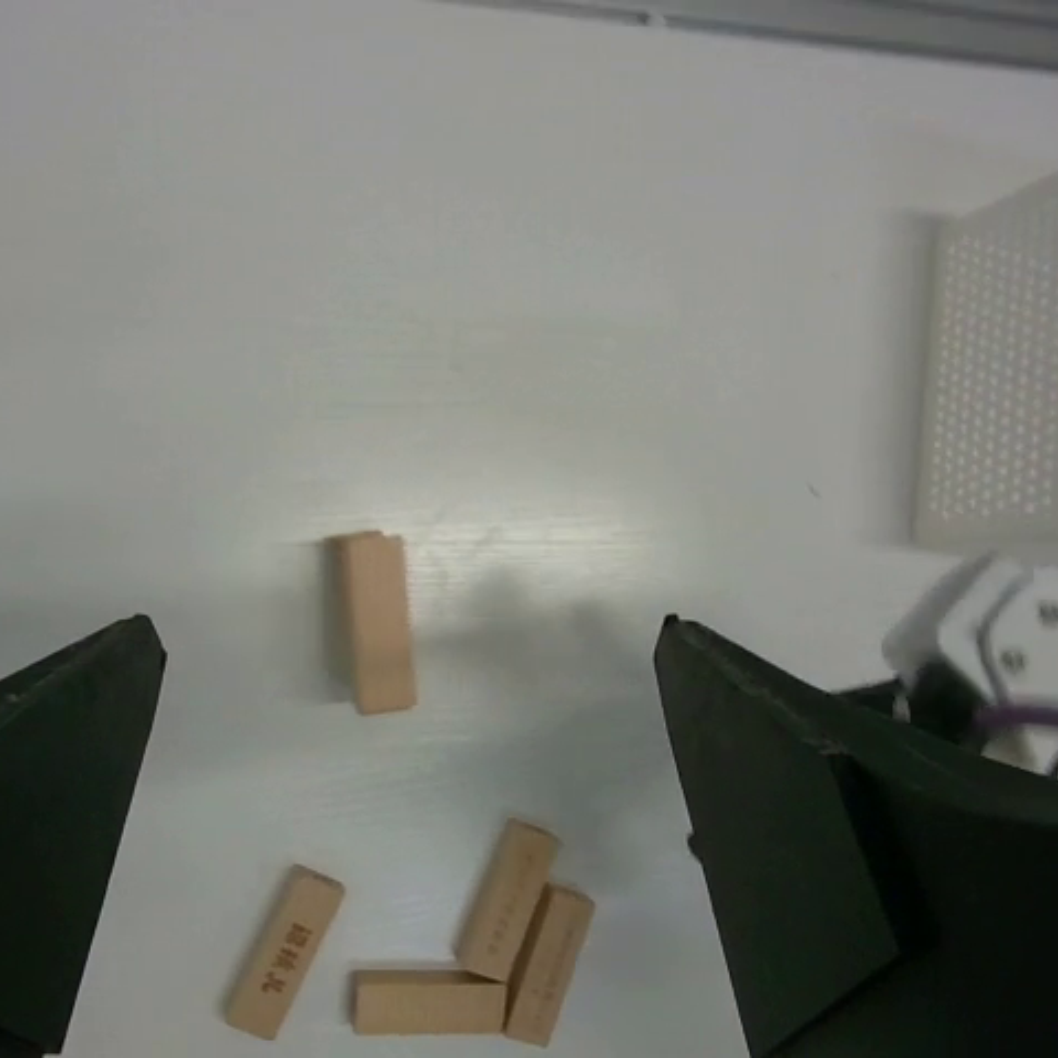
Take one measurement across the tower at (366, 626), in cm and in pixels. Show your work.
Physical span ≈ 8.2 cm
Edge pixels: (359, 533), (373, 713)
Apparent span = √((373 - 359)² + (713 - 533)²) = 181 px
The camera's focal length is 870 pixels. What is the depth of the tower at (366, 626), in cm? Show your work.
Depth = focal length · physical span / apparent span = 870 · 8.2 / 181 = 39.4 cm
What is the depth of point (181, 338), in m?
0.413
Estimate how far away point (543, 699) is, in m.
0.450
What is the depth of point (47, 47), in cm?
40.2
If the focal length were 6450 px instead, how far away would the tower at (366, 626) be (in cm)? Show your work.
Depth = focal length · physical span / apparent span = 6450 · 8.2 / 181 = 292.2 cm
